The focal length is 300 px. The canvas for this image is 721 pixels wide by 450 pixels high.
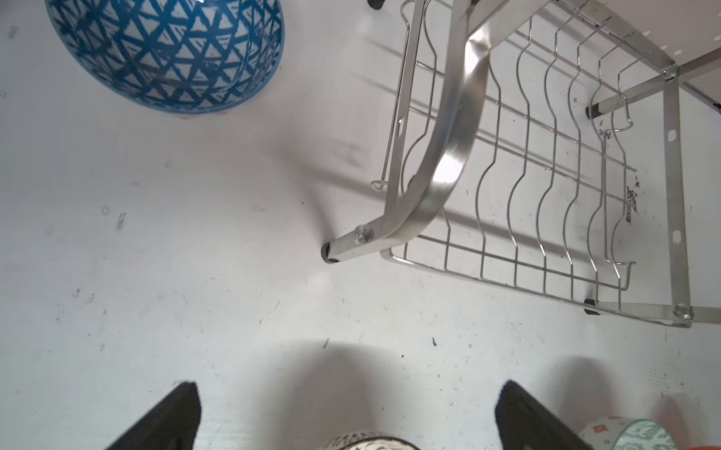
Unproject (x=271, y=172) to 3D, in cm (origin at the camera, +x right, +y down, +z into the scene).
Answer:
(-6.8, -3.8, 22.9)

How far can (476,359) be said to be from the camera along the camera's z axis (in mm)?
285

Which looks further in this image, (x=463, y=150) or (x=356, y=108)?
(x=356, y=108)

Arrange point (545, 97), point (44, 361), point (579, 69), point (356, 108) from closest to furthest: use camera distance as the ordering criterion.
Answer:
1. point (44, 361)
2. point (356, 108)
3. point (545, 97)
4. point (579, 69)

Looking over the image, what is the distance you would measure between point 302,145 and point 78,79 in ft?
0.486

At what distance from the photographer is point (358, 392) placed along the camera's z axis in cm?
23.6

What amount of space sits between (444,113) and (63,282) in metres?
0.225

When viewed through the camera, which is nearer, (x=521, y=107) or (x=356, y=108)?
(x=356, y=108)

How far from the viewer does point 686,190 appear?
1.566 feet

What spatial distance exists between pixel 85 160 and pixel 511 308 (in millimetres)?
362

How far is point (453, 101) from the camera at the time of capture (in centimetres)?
11.3

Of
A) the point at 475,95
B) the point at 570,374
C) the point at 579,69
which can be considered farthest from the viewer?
the point at 579,69

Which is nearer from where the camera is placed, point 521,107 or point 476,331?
point 476,331

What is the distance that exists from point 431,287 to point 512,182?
144mm

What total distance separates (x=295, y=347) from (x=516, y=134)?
0.986ft

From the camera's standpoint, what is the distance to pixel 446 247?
0.286 meters

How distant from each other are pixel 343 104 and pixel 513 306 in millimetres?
244

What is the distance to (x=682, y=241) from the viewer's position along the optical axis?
288 mm

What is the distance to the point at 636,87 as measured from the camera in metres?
0.350

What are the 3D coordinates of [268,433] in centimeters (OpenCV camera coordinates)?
(-6.3, 13.4, 20.8)

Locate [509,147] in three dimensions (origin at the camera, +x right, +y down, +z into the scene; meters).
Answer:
(0.157, -0.077, 0.331)

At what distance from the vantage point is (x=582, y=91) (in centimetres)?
40.1

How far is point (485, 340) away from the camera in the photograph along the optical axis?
29.2 cm
